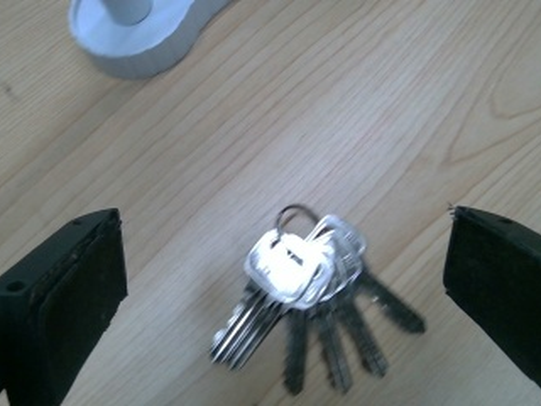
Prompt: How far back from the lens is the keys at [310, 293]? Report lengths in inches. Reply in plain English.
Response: Approximately 5.1 inches.

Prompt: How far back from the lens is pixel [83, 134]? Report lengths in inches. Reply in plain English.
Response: Approximately 6.2 inches.

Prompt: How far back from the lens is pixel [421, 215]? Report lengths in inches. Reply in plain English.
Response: Approximately 5.5 inches.

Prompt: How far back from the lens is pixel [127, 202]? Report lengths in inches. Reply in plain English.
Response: Approximately 5.8 inches.

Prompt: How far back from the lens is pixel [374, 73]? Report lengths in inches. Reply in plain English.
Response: Approximately 6.3 inches.

